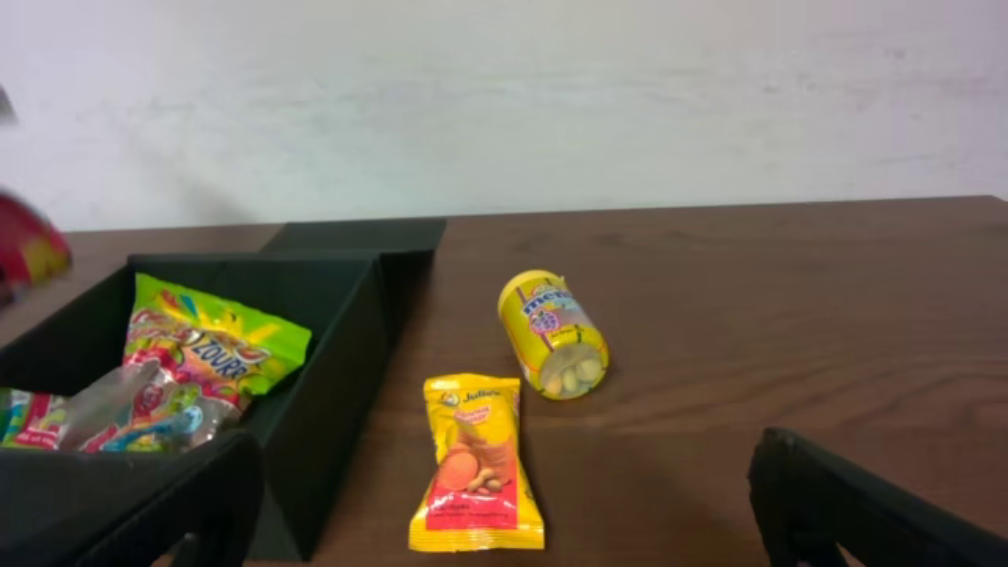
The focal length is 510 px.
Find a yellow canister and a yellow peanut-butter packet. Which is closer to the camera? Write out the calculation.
Yellow canister: at (558, 340), depth ~ 31.1 cm
Yellow peanut-butter packet: at (478, 514), depth ~ 24.9 cm
Comparison: 24.9 < 31.1
Closer to the camera: yellow peanut-butter packet
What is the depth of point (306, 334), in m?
0.374
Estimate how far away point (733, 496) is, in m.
0.273
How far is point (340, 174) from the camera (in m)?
0.602
